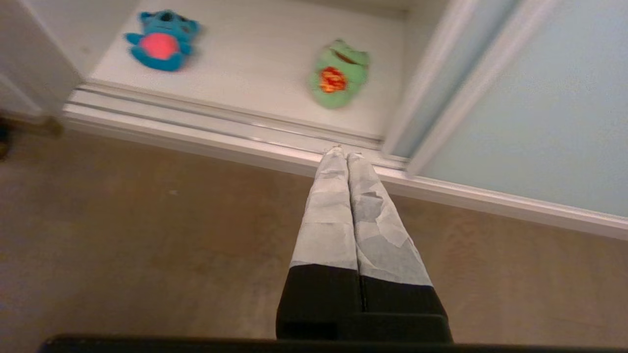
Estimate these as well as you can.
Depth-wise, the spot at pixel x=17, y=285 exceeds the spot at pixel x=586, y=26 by 28.5 cm.
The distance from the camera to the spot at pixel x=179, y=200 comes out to 74.8 cm.
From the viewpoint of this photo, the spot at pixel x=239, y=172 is 79.2 cm away.
